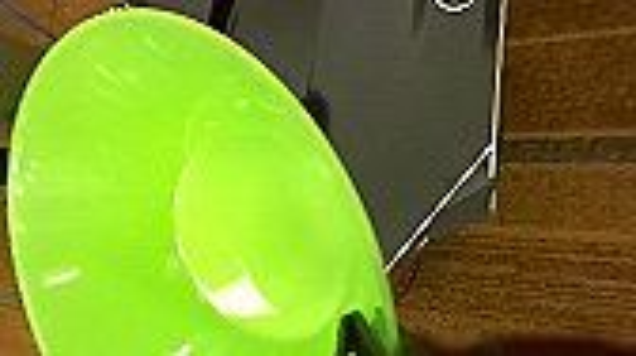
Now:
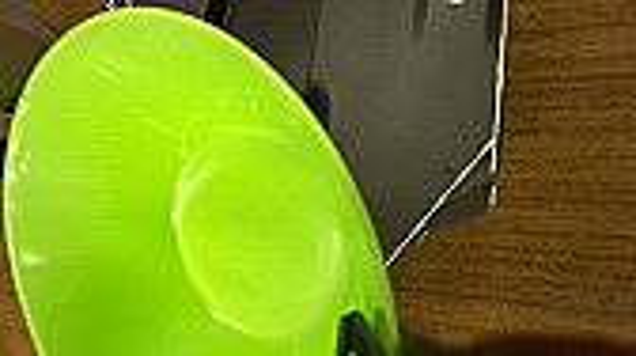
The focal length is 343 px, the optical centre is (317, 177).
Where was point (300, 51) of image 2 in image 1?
out of view
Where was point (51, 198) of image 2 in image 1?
out of view
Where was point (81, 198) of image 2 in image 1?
out of view
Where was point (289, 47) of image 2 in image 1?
out of view
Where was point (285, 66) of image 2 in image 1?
out of view
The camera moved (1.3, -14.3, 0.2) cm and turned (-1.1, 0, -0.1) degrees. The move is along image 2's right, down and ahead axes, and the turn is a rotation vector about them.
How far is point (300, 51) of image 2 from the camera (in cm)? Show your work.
Match in image 1: out of view, so can't triangulate
Estimated depth ≈ 49.9 cm
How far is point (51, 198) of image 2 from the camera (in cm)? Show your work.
Match in image 1: out of view, so can't triangulate
Estimated depth ≈ 15.5 cm
